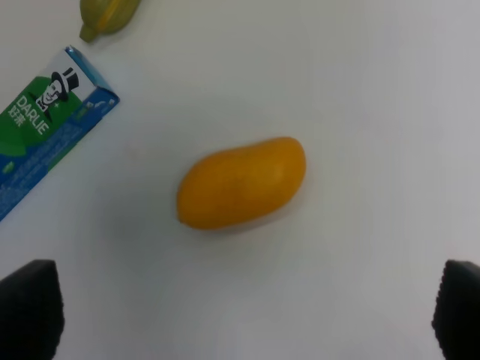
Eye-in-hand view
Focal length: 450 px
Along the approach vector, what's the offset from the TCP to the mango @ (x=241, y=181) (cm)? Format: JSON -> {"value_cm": 23.5}
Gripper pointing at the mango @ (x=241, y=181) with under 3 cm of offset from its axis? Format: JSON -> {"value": false}
